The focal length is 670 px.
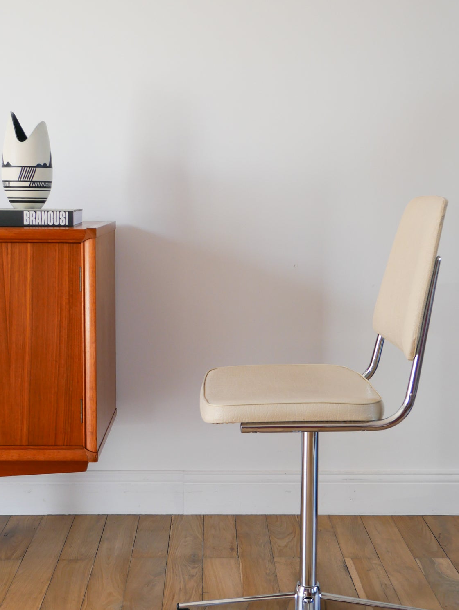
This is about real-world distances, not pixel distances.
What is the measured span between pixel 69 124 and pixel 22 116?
15cm

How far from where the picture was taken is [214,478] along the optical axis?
221 centimetres

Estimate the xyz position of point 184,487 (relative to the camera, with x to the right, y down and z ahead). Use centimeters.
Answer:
(-15, 60, 221)

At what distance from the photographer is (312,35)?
6.72 feet

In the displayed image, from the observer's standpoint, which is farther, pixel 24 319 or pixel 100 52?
pixel 100 52

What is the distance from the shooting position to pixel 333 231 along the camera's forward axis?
214cm

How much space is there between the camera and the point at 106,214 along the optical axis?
2125 millimetres

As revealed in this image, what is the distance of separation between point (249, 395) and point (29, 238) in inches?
27.0

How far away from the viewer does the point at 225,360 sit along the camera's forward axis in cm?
219

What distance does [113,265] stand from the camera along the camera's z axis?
2086 mm

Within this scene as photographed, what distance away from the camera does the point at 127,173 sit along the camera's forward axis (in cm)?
211

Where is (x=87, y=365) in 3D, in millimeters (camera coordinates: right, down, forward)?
(-367, 156, 1738)

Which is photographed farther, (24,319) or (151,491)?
(151,491)

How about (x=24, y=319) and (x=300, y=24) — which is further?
(x=300, y=24)

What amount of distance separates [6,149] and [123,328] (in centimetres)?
66

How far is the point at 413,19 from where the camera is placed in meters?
2.04

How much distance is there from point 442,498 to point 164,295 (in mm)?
1150

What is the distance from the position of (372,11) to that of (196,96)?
0.60 metres

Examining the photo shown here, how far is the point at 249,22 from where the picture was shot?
2041mm

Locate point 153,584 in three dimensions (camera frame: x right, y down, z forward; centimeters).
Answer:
(-20, 75, 180)

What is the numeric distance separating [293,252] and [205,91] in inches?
22.7
